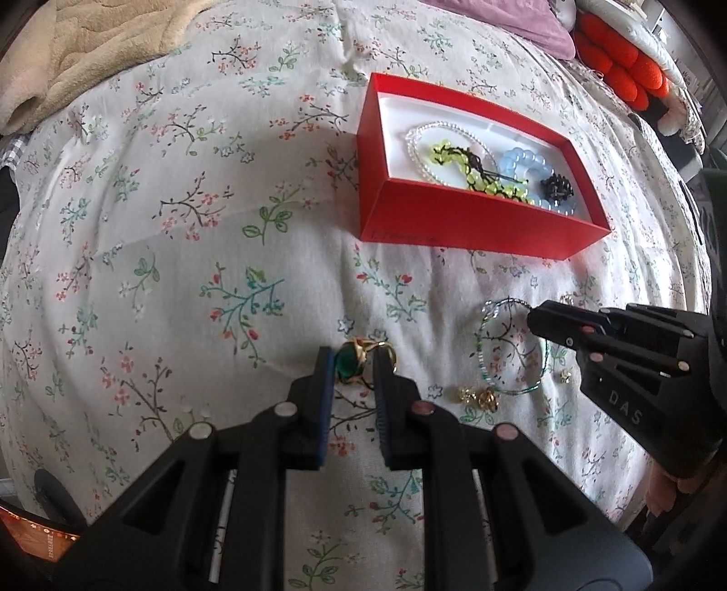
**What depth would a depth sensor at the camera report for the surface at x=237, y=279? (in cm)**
About 13.9 cm.

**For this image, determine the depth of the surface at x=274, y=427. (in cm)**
About 7.1 cm.

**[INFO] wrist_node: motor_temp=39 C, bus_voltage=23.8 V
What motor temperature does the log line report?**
The log line reports a motor temperature of 39 C.

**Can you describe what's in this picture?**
A black gripper is closing on a gold ring with a green stone on a floral sheet, with a bracelet and small gold jewelry nearby and an open red box of beaded bracelets behind.

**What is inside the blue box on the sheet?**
The box is red, not blue, and it holds beaded bracelets.

